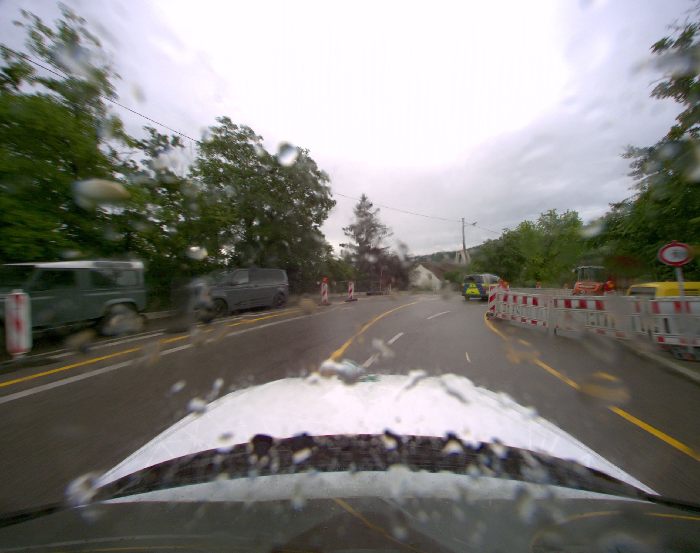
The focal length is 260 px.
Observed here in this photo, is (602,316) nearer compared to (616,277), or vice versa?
(602,316)

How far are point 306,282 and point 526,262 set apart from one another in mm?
37909

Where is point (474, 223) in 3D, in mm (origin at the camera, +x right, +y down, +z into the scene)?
(14411, -6112, 31651)

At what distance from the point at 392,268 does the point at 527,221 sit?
30.7m

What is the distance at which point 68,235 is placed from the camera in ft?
26.4

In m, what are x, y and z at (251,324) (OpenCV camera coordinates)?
(-3.34, 1.58, 8.45)

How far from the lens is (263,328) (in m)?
7.91

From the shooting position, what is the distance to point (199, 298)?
30.5 feet

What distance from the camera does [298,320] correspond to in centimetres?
928

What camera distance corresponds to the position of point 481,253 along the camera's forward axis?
1518 inches

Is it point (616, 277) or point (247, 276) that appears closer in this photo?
point (247, 276)

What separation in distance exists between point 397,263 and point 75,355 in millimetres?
26500

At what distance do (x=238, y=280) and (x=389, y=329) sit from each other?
751 centimetres

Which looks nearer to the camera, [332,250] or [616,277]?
[616,277]

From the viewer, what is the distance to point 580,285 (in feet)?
52.6

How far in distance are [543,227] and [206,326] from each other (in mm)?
54917

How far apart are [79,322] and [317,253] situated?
13909 millimetres

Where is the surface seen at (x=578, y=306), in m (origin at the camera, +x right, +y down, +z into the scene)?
(6.05, 0.85, 7.10)

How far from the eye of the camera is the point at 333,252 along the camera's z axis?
2450cm

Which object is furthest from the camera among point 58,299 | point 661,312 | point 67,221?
point 67,221

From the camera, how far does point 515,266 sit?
3712 cm

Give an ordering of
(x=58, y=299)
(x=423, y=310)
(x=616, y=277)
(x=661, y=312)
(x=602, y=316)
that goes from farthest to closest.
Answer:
(x=616, y=277)
(x=423, y=310)
(x=602, y=316)
(x=58, y=299)
(x=661, y=312)

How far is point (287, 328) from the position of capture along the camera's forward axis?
7818 mm
